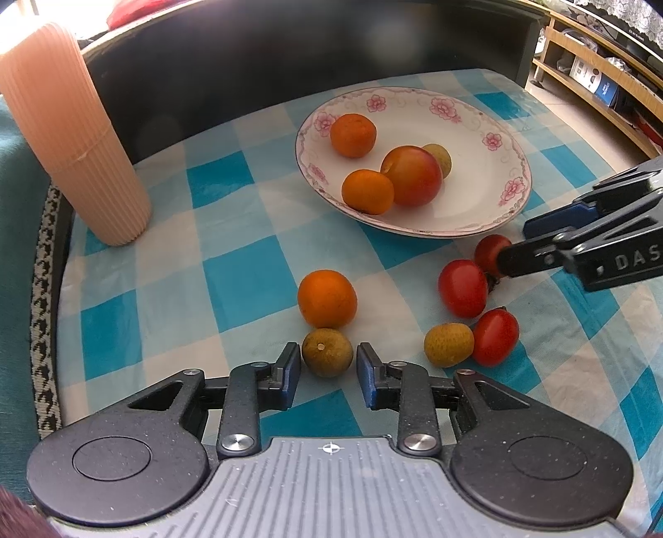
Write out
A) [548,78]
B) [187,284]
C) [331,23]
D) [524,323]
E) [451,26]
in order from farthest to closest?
[548,78] > [451,26] > [331,23] > [187,284] > [524,323]

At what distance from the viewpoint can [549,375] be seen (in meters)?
0.155

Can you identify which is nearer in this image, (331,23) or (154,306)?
(154,306)

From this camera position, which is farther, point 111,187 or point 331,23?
point 331,23

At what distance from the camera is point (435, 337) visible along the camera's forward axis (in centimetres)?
15.6

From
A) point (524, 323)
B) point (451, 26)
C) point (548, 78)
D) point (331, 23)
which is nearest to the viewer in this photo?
point (524, 323)

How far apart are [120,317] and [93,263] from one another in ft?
0.229

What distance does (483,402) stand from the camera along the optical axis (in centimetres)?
7.4

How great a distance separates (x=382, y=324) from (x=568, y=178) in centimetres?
25.4

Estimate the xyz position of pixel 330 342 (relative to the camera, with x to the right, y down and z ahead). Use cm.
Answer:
(0.0, 3.1, 15.2)

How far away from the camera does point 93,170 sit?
15.2 centimetres

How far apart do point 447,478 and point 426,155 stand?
190 mm

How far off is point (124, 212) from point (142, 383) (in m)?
0.129

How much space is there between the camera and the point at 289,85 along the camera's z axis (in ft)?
0.915

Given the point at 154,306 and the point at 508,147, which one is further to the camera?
the point at 508,147

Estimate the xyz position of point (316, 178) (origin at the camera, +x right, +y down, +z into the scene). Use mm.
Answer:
(-10, -69, 202)

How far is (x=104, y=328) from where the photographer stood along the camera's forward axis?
0.180 metres

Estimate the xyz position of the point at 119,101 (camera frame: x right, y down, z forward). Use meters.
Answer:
(-0.200, -0.170, 0.205)

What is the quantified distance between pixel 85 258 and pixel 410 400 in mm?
276

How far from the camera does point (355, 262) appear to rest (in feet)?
0.663

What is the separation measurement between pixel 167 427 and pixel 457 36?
451 millimetres

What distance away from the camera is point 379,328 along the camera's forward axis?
180mm

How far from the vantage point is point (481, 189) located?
220 mm
